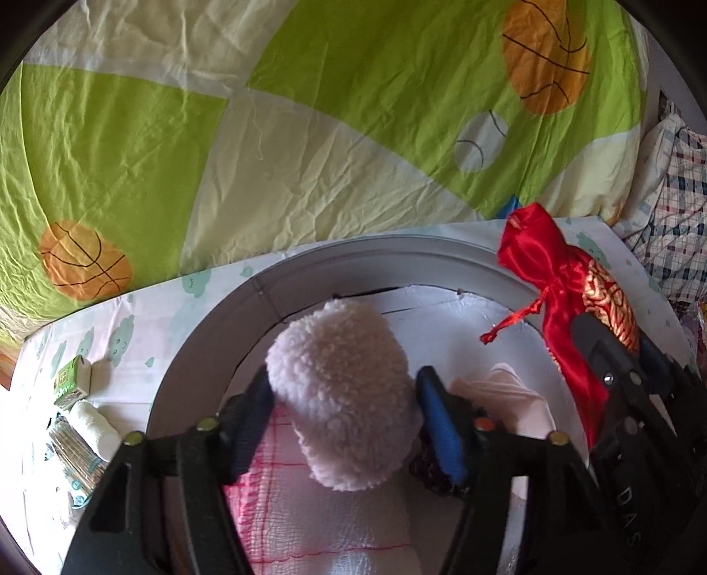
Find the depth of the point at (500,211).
0.281 m
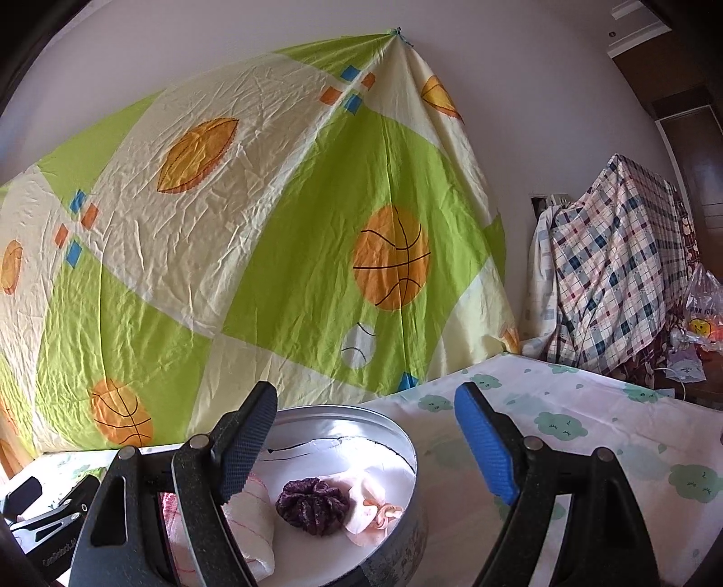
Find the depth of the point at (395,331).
0.450 m
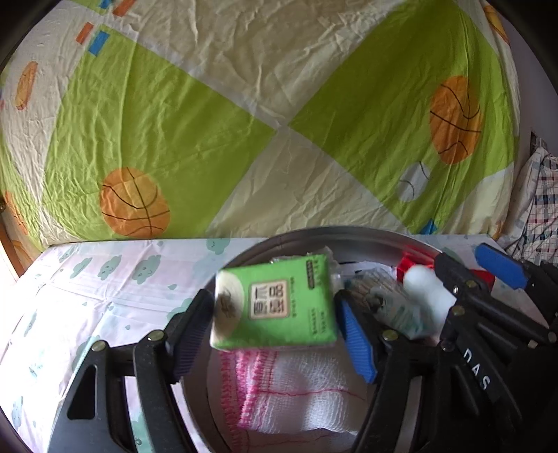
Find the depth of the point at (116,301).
0.233 m
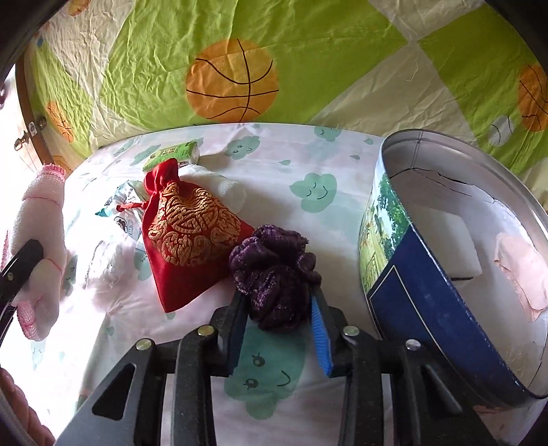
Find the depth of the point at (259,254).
0.116 m
